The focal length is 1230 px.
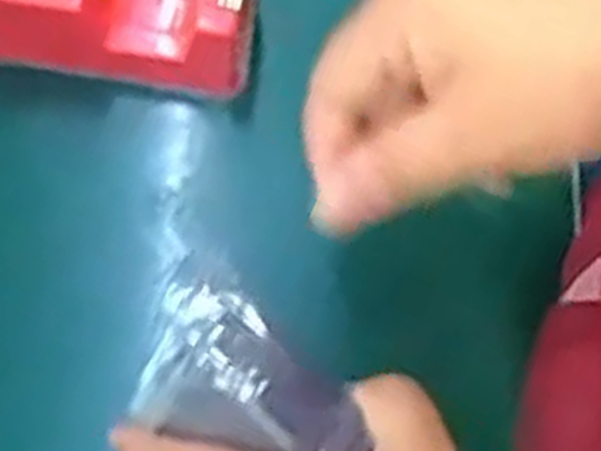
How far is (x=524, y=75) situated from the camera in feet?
1.029

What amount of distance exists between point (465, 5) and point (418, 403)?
0.113 metres

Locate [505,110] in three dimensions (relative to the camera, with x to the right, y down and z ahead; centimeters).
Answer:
(5.3, -2.9, 31.6)

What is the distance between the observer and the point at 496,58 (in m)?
0.314

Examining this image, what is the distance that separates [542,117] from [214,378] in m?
0.115

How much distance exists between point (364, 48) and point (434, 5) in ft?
0.075

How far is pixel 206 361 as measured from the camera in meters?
0.343

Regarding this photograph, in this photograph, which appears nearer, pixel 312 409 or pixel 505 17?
pixel 505 17

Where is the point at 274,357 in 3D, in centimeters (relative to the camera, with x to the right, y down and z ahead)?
(-0.7, 3.8, 35.6)

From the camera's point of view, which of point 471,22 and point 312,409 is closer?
point 471,22

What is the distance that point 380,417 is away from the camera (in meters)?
0.350

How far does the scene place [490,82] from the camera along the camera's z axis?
31.5 centimetres

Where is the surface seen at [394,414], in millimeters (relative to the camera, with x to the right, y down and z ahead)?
(26, 53, 349)

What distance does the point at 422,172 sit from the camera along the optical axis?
1.061 ft

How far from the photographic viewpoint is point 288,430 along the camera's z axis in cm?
34.3

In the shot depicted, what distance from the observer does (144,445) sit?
14.47 inches

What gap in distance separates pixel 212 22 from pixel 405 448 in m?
0.189

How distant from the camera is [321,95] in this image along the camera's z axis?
33.9cm

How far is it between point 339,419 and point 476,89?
106 millimetres

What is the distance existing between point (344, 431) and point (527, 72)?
0.117m
